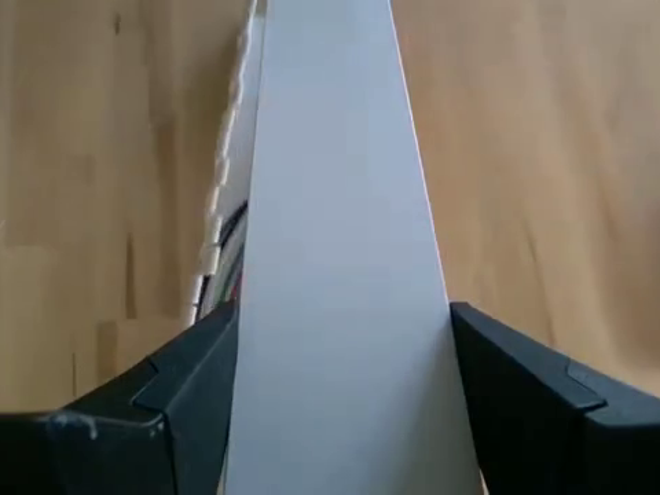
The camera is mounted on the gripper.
<question>Does the camera see point column 257, row 341 from a shorter distance than point column 54, row 180? Return JSON.</question>
<answer>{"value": true}</answer>
<question>From this vantage point, how far off is point column 373, row 76 in m? Return JSON.</question>
<answer>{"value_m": 0.13}</answer>
<question>How far off is point column 382, row 444 from whoever took this picture in m? Return JSON.</question>
<answer>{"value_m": 0.08}</answer>
<question>depth of point column 171, row 367
(in m) Return JSON.</question>
<answer>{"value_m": 0.07}</answer>
<question>What's the z-distance of point column 268, row 301 from the camera in m? Return JSON.</question>
<answer>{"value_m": 0.09}</answer>
